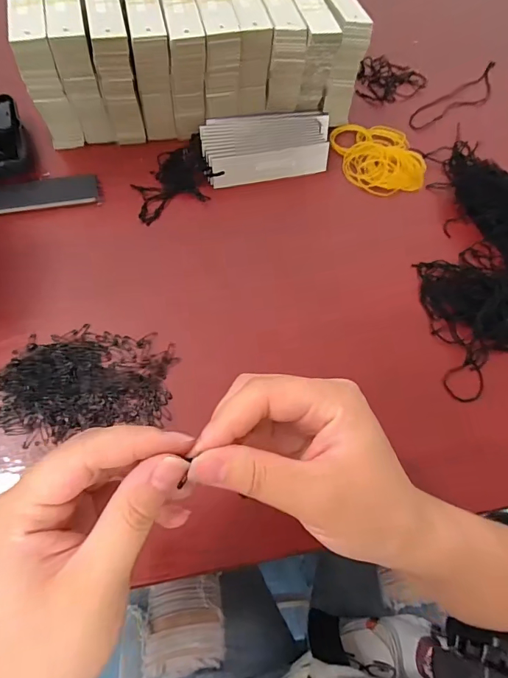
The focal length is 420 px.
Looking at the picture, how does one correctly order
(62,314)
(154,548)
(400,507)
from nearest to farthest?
(400,507) < (154,548) < (62,314)

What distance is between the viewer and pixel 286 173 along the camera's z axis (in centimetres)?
45.2

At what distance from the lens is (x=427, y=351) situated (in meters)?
0.374

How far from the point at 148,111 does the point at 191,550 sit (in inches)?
16.52

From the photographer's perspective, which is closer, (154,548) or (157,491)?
(157,491)

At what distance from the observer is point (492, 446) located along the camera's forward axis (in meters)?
0.345

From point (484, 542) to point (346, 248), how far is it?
11.85 inches

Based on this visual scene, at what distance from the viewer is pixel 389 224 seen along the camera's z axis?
1.438 ft

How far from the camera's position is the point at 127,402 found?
33.1cm

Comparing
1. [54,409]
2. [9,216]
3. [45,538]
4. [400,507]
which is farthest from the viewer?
[9,216]

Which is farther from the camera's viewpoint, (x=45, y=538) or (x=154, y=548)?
(x=154, y=548)

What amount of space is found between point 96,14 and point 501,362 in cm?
48.5

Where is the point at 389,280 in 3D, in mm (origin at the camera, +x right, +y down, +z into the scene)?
(133, -57, 411)

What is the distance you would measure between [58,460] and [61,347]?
0.209 metres

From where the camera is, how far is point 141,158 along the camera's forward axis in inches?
18.36

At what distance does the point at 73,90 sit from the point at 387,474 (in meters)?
0.451

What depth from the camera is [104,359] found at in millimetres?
345

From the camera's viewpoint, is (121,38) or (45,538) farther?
(121,38)

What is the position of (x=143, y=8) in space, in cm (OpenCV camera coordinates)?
(-10.6, -31.7, 40.1)

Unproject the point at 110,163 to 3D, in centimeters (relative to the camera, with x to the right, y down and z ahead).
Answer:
(-15.9, -19.3, 46.2)

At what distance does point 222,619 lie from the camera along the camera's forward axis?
451 mm

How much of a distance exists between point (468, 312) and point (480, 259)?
0.251 feet

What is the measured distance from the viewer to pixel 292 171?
0.452 m
